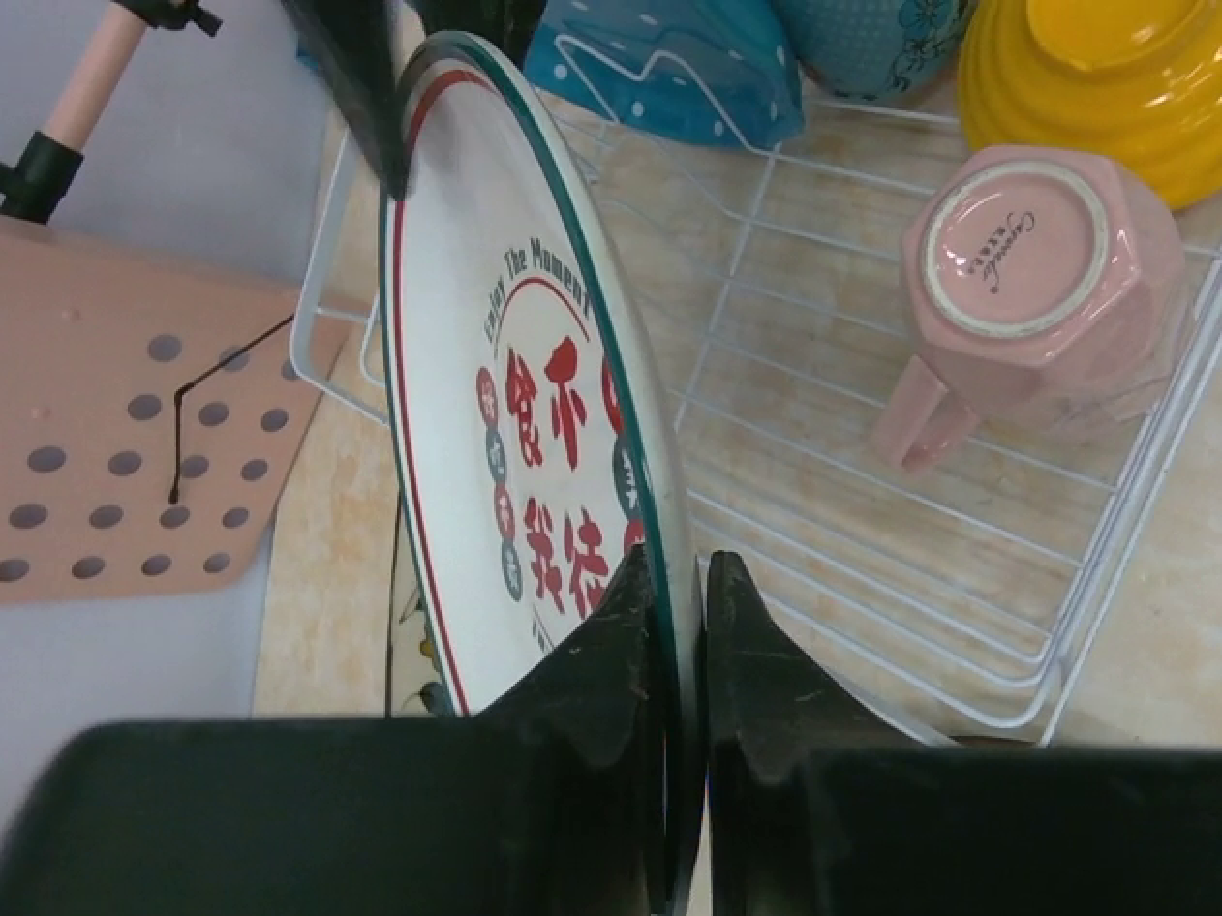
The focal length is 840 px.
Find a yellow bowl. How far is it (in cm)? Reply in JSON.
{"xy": [1149, 82], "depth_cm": 26.7}
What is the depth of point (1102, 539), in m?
0.324
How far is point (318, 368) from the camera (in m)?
0.596
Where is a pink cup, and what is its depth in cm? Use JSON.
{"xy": [1040, 246], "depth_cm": 21.7}
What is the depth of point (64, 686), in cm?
57.7
